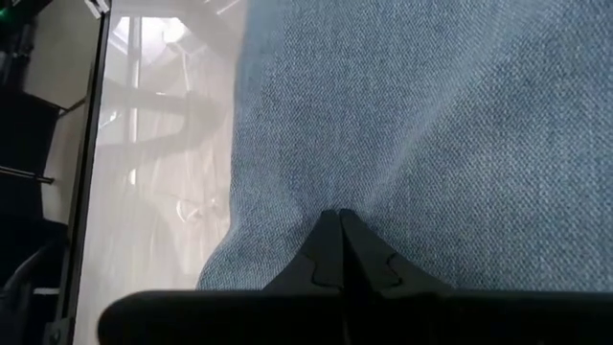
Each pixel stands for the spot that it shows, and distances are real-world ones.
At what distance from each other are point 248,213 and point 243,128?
0.128 ft

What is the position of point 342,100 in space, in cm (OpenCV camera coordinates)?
(1.5, -3.2, 13.2)

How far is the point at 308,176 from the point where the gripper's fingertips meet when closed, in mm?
33

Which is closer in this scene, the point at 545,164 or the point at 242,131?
the point at 545,164

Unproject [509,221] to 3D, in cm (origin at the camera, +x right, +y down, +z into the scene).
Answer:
(6.5, 1.5, 10.0)

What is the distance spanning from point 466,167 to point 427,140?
0.053 ft

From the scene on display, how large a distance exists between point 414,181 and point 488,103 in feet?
0.117

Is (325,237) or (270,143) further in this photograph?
(270,143)

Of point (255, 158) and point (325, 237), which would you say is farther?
point (255, 158)

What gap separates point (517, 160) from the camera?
0.098 metres

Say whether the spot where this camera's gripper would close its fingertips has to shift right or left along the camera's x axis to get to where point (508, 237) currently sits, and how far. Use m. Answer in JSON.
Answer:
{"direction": "right", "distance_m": 0.055}

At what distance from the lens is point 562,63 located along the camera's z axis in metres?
0.096

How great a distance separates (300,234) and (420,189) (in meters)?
0.052

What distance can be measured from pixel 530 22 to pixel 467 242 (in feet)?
0.245

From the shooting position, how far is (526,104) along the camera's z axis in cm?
10.0

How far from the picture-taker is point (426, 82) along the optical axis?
4.64 inches

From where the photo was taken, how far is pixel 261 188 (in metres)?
0.139

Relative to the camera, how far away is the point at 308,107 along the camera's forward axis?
13.6 centimetres

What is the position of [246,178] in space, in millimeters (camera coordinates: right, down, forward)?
(-28, 2, 141)

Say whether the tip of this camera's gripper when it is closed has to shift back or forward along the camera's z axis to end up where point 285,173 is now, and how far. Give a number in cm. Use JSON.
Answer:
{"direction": "forward", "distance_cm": 2.9}

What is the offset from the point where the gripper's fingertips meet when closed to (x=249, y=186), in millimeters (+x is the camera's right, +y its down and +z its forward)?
(-37, -13, 30)

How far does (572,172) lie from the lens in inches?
3.64

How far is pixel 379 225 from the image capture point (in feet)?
0.394

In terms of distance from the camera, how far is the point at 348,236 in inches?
3.31

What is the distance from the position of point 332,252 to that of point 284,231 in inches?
2.41
